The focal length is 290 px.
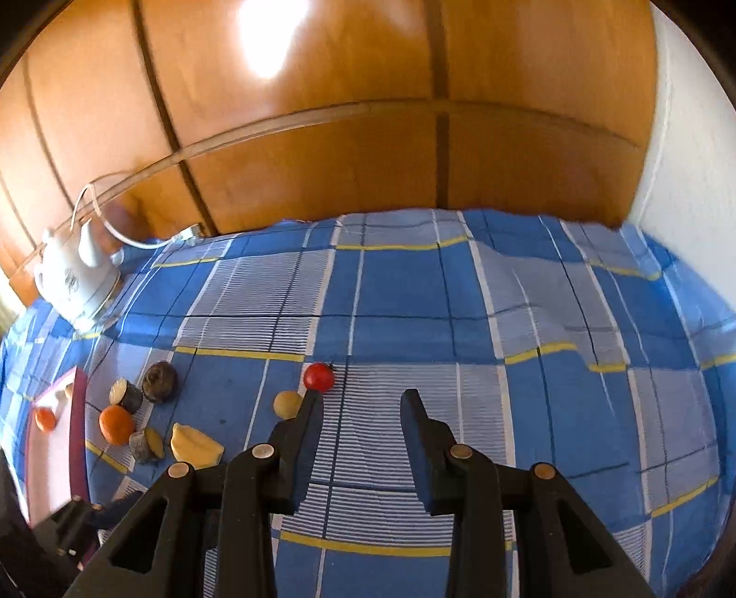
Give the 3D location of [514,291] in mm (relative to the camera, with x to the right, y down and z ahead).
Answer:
(144, -9, 256)

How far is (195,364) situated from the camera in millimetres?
258

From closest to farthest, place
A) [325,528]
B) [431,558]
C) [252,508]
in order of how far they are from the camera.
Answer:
[252,508]
[431,558]
[325,528]

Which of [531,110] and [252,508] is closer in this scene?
[252,508]

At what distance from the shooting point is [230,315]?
299 millimetres

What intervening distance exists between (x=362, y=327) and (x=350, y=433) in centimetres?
10.2

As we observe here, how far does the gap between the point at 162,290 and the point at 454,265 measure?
40.3 centimetres

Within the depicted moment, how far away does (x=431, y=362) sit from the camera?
0.777 ft

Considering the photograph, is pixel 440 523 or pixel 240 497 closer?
pixel 240 497

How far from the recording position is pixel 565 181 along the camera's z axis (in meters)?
0.341

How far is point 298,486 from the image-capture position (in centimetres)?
6.4

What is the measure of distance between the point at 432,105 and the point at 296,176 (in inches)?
8.39

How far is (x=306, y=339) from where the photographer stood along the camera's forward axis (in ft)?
0.874

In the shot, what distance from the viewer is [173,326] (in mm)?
296

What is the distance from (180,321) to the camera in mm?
301

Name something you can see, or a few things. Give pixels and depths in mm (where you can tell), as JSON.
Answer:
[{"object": "tomato", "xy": [320, 377], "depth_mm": 219}, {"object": "pink tray", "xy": [49, 461]}, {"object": "small orange fruit", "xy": [45, 419]}]

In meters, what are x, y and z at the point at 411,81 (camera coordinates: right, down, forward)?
(0.055, -0.270, 0.275)
